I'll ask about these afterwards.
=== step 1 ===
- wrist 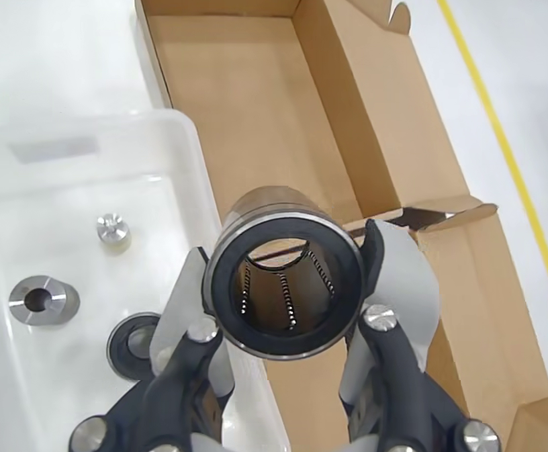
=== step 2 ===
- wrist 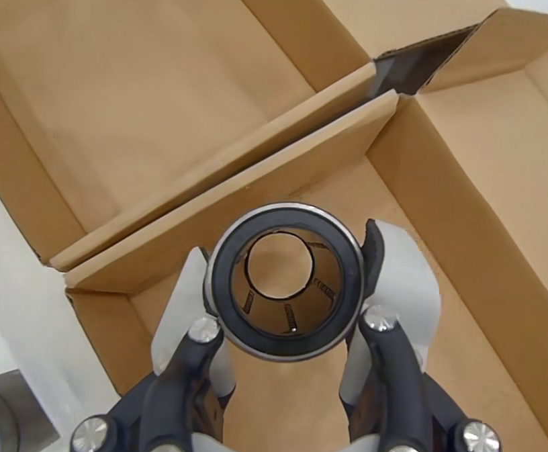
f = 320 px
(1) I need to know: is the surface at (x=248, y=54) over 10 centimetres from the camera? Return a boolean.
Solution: true
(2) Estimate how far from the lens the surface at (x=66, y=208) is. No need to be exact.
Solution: Relative to the camera, the surface at (x=66, y=208) sits at a depth of 23 centimetres.
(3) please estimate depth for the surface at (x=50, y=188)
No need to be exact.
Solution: From the lens, the surface at (x=50, y=188) is about 23 centimetres away.
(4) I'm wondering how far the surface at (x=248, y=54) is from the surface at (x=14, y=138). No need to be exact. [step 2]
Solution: Straight-line distance, the surface at (x=14, y=138) to the surface at (x=248, y=54): 18 centimetres.
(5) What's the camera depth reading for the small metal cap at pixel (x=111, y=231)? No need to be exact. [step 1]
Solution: The small metal cap at pixel (x=111, y=231) appears at a camera distance of 28 centimetres.
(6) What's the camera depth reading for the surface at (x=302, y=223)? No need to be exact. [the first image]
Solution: The range from the camera to the surface at (x=302, y=223) is 10 centimetres.
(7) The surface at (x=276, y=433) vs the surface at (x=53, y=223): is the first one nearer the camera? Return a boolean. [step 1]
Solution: true
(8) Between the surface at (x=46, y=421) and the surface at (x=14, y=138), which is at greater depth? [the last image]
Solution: Between the surface at (x=14, y=138) and the surface at (x=46, y=421), the one that lies farther from the camera is the surface at (x=14, y=138).
